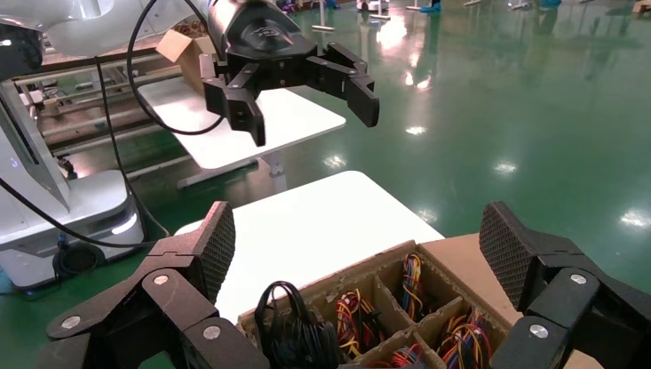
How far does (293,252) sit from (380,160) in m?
1.750

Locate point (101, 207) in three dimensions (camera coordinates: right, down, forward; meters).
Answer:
(-0.994, 0.104, 1.720)

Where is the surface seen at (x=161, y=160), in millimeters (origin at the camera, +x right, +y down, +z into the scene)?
(-1067, -154, 2524)

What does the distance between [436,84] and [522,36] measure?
2044 millimetres

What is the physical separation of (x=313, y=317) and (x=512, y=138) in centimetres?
264.2

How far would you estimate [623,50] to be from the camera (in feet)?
13.463

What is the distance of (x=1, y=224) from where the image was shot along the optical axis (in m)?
1.555

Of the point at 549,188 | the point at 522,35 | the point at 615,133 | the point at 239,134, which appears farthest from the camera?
the point at 522,35

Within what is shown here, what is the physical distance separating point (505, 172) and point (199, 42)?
72.50 inches

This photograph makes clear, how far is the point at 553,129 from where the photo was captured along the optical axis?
2.748 meters

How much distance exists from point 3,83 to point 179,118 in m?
0.600

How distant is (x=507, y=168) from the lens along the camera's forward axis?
7.771 feet

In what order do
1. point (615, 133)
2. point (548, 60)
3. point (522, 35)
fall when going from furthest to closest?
point (522, 35)
point (548, 60)
point (615, 133)

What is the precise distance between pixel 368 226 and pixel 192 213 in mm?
1431

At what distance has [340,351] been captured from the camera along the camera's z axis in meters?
0.396

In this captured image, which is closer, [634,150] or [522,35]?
[634,150]

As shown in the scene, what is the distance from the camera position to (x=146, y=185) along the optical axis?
238.4cm

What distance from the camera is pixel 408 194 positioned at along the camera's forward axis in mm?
2220

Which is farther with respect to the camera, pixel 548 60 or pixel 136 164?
pixel 548 60

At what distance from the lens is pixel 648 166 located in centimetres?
227.4

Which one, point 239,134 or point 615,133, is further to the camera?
point 615,133

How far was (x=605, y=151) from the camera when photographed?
2.457m

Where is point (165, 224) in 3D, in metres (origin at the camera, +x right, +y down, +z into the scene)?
(-0.846, 0.213, 2.051)
